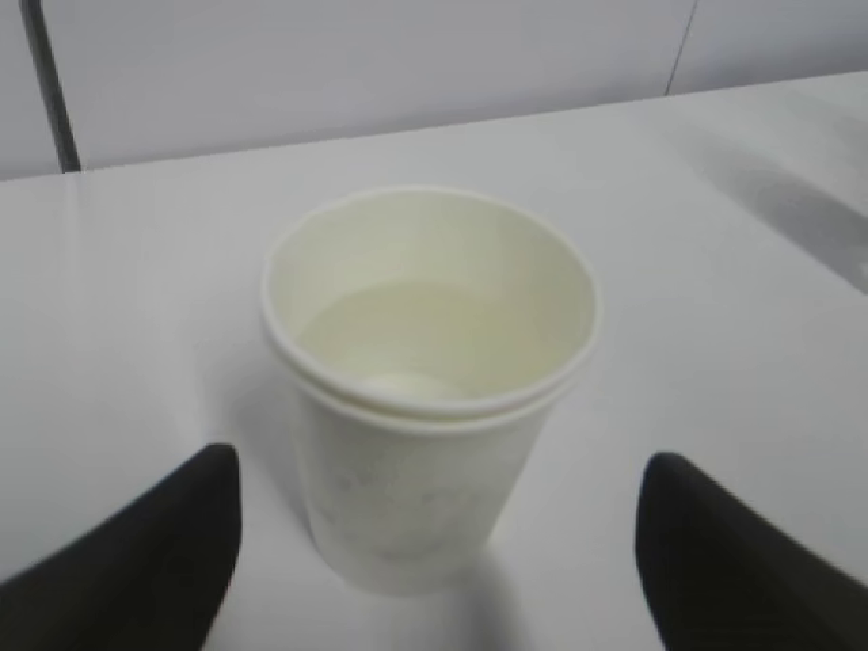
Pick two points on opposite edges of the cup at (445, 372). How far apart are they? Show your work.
Actual size ~ 9.5 cm
Endpoints: (404, 188), (484, 541)
Apparent size = sqrt((484 - 404)**2 + (541 - 188)**2) = 362 px
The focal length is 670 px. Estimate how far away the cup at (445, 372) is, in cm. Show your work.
Distance = focal length * actual size / apparent size = 670 * 9.5 / 362 = 17.6 cm
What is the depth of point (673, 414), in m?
0.241
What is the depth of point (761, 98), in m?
0.506
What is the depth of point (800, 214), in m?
0.370
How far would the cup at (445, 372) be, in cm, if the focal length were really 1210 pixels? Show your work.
Distance = focal length * actual size / apparent size = 1210 * 9.5 / 362 = 31.8 cm
